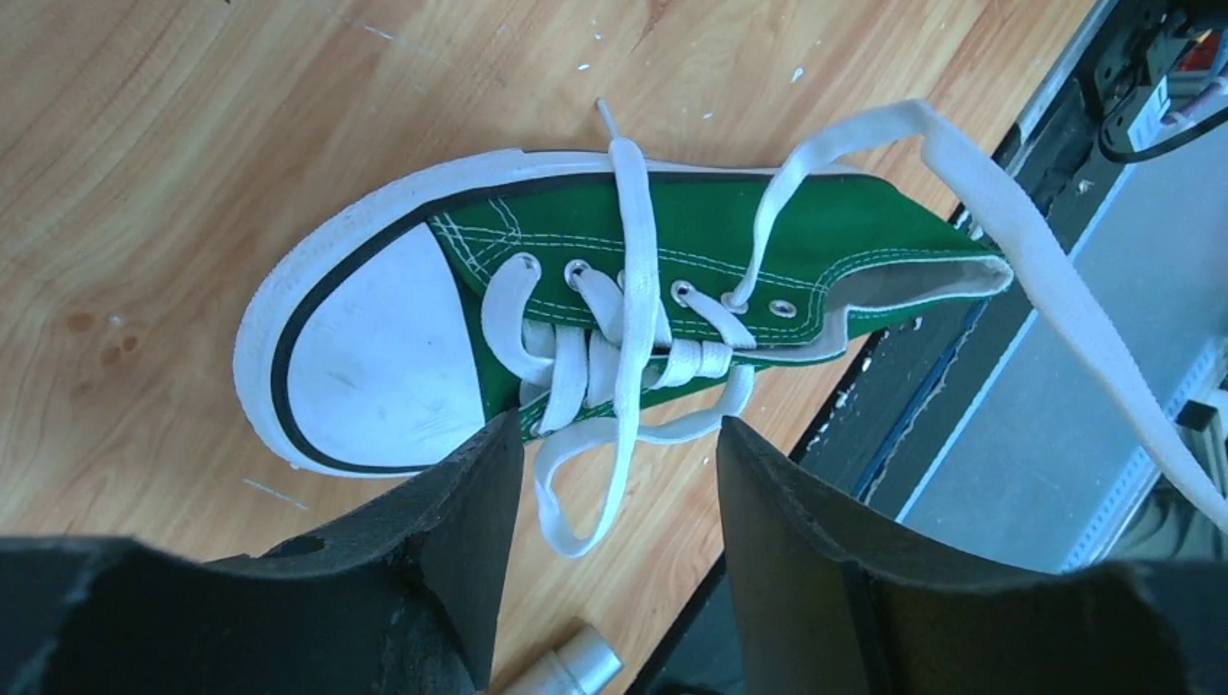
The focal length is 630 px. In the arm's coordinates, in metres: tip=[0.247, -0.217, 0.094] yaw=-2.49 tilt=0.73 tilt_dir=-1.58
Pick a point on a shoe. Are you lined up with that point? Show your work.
Shoe: at (565, 285)
Going straight down, the gripper lands at: (559, 378)
Gap right in the picture ≈ 0.006 m
Gap up in the picture ≈ 0.024 m
Picture right, in the arm's axes = (cos(yaw), sin(yaw)) = (cos(-2.49), sin(-2.49)) = (-0.795, -0.606)
Picture up, in the arm's axes = (-sin(yaw), cos(yaw)) = (0.606, -0.795)
Move = gap right × picture right + gap up × picture up = 0.006 × (-0.795, -0.606) + 0.024 × (0.606, -0.795) = (0.010, -0.023) m
Goal = tip + move = (0.247, -0.217) + (0.010, -0.023) = (0.257, -0.240) m
Distance to move = √(0.010² + (-0.023)²) = 0.025 m
Lined up (within 0.02 m)? 0.025 ≥ 0.02, so no
